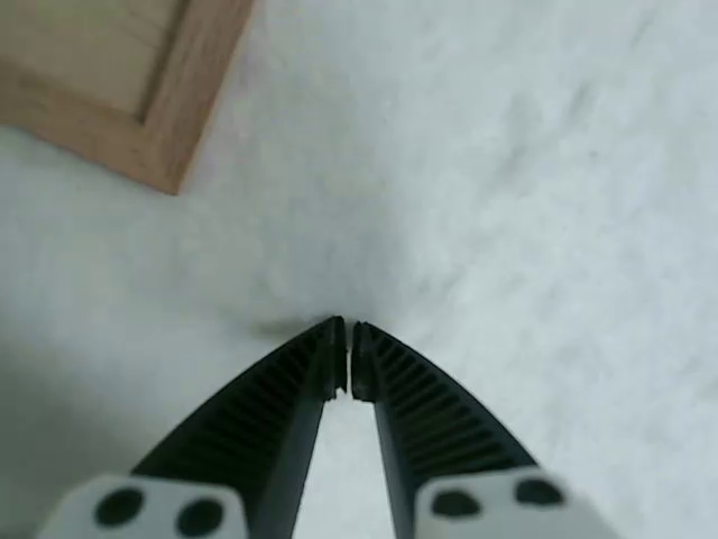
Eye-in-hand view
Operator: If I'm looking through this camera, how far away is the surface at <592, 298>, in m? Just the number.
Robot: 0.121
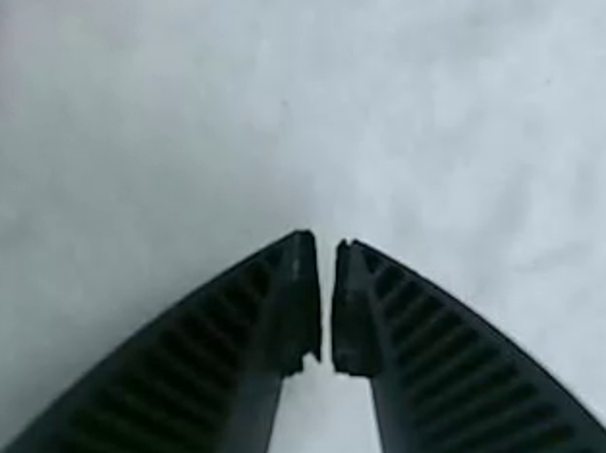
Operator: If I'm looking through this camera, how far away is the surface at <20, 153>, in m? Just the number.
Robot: 0.149
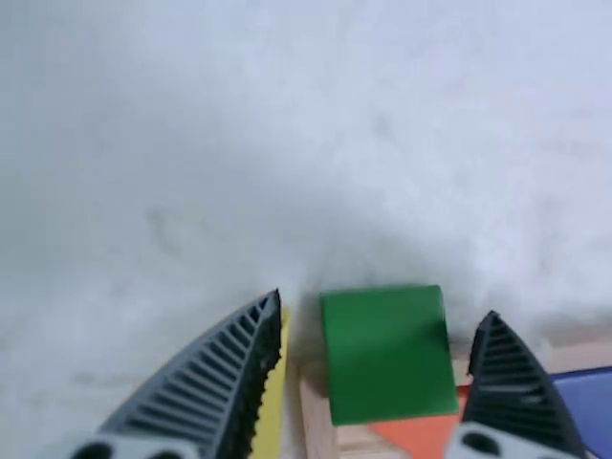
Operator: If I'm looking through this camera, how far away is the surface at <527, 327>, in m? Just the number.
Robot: 0.134
